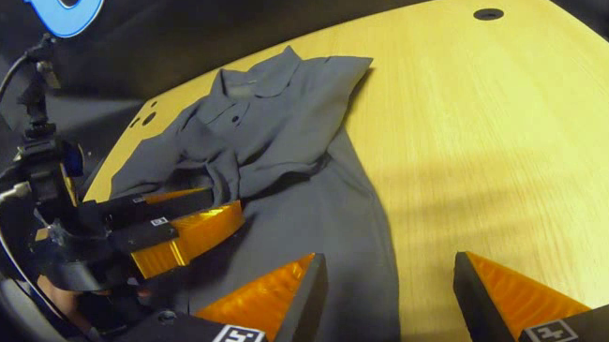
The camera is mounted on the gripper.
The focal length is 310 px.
[INFO] the spot at pixel [545, 80] camera range: 23.6 cm
[INFO] the table located at [551, 163] distance from lens: 18.8 cm
[INFO] nearest to cam (the spot at pixel [525, 281]|the spot at pixel [591, 153]): The spot at pixel [525, 281]
[INFO] the spot at pixel [400, 231] or the spot at pixel [351, 68] in front: The spot at pixel [400, 231]
[INFO] the spot at pixel [451, 242] z distance from camera: 20.3 cm
[INFO] the spot at pixel [408, 215] z-depth: 23.7 cm
